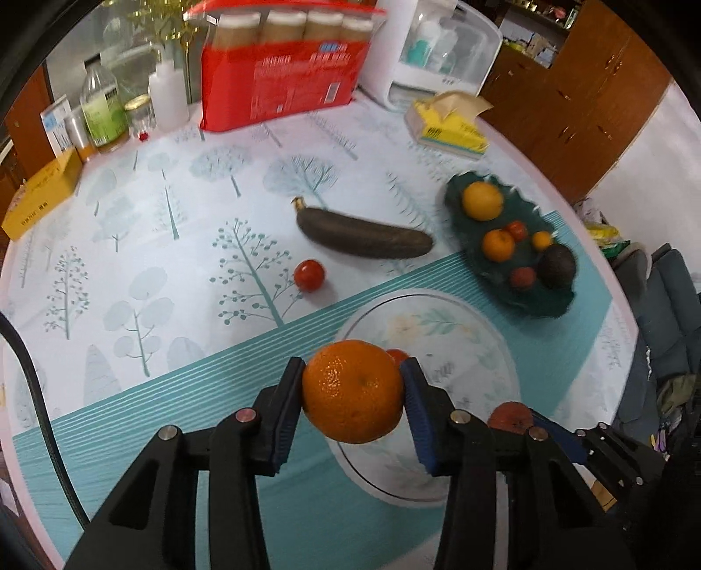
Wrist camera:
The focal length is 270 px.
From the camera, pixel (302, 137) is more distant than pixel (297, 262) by 3.7 in.
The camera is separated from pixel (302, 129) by 13.7 in.
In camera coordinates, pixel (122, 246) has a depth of 8.2 in.
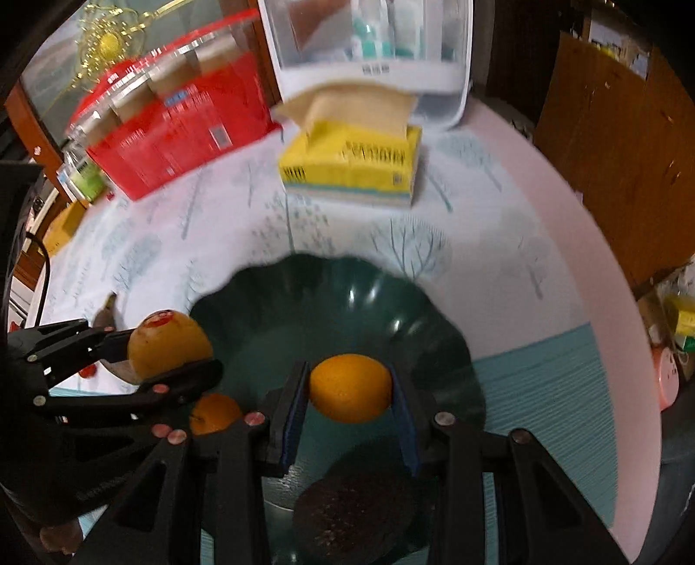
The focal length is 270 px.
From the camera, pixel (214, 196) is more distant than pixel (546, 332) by 4.5 in.
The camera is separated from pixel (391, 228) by 9.2 in.
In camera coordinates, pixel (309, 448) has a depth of 6.0 in.
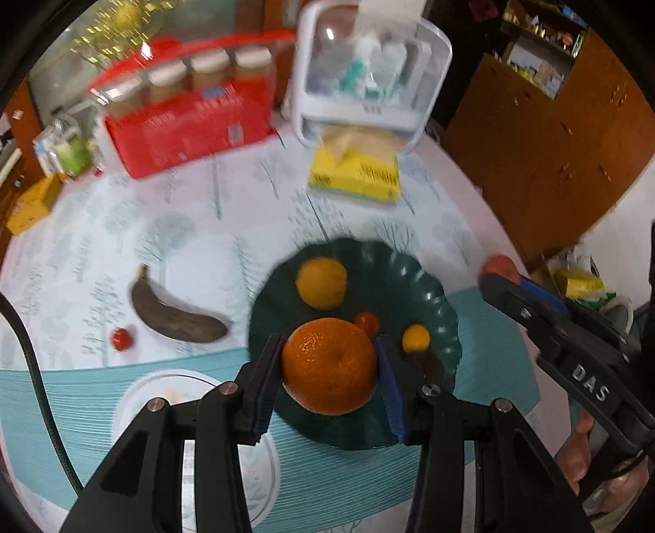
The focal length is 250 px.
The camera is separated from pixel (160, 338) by 9.2 in.
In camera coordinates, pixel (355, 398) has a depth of 3.9 in.
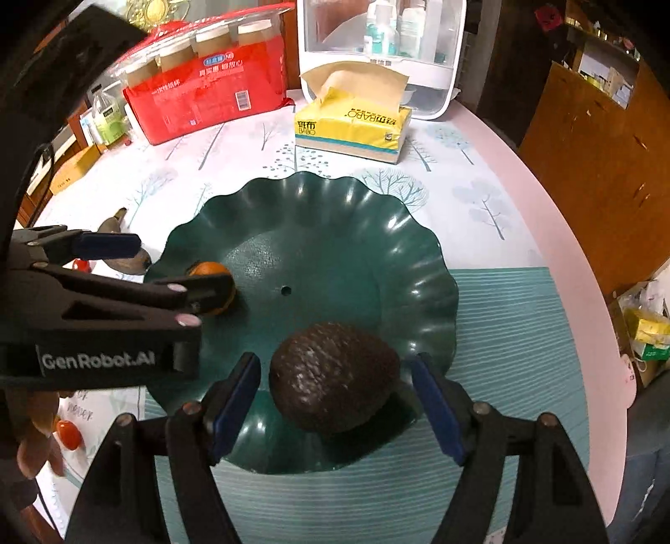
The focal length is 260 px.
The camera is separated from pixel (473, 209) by 9.5 in.
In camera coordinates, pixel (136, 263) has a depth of 7.2 in.
